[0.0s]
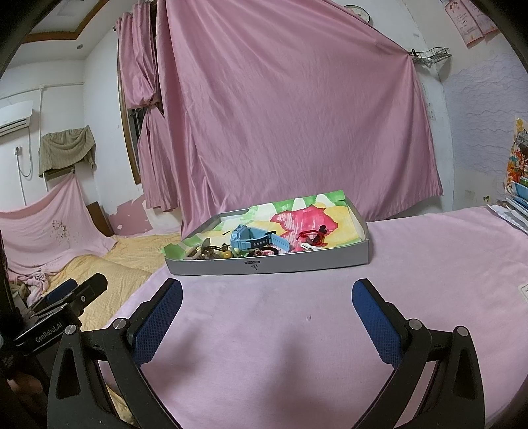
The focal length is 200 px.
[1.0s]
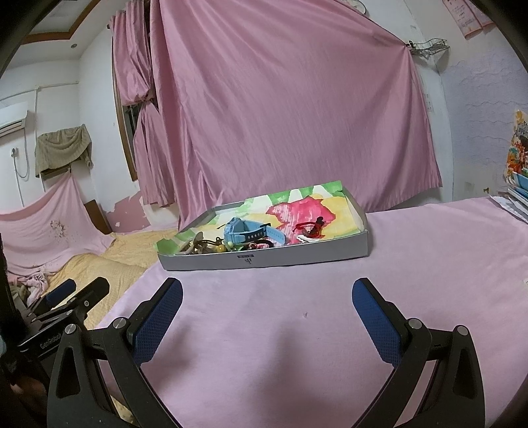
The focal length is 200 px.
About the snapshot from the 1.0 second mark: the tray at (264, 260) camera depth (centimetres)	26.8
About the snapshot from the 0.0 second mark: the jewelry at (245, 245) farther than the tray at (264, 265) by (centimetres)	7.1
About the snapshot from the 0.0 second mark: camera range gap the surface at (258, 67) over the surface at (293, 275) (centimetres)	65.5
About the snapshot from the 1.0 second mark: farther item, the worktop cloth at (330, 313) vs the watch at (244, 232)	watch
